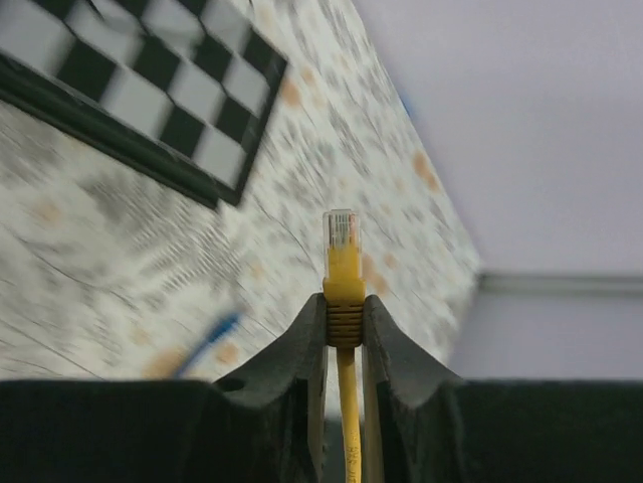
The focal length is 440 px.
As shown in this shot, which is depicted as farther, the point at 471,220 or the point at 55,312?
the point at 471,220

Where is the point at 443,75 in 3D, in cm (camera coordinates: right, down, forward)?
(16.1, -21.7, 56.3)

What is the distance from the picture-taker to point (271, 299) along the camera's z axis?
438 mm

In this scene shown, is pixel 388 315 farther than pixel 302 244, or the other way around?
pixel 302 244

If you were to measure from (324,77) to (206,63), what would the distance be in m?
0.183

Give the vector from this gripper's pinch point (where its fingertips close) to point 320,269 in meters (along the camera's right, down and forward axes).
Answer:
(-0.008, 0.011, 0.340)

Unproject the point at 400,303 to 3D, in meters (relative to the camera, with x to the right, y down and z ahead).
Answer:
(0.109, 0.085, 0.593)

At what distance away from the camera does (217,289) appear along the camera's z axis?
39.6 centimetres

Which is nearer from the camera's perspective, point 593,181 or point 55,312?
point 55,312

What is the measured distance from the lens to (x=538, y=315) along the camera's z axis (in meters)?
0.710

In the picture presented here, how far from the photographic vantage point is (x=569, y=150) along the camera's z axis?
0.548 m

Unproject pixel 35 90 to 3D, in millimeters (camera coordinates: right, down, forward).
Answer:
(-173, -92, 273)

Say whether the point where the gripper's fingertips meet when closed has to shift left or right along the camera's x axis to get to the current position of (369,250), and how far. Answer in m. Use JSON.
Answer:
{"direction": "right", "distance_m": 0.053}

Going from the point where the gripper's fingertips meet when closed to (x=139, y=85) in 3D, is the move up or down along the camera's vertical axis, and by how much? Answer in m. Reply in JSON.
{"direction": "up", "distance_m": 0.131}

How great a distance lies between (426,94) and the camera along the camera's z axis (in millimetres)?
596

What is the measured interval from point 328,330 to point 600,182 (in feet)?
1.897

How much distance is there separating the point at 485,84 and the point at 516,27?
78 millimetres

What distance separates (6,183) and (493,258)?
0.713 metres

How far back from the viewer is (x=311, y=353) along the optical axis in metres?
0.091

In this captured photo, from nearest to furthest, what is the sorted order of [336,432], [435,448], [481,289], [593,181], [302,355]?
[435,448] → [302,355] → [336,432] → [593,181] → [481,289]

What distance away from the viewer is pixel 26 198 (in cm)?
29.8

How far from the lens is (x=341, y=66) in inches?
20.68

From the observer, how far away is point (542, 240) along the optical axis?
68.7 cm

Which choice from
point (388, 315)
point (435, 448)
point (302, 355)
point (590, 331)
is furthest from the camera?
point (590, 331)

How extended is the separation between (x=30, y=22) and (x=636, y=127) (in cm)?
58.4

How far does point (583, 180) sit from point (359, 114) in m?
0.319

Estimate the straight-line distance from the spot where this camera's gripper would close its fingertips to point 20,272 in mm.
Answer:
251
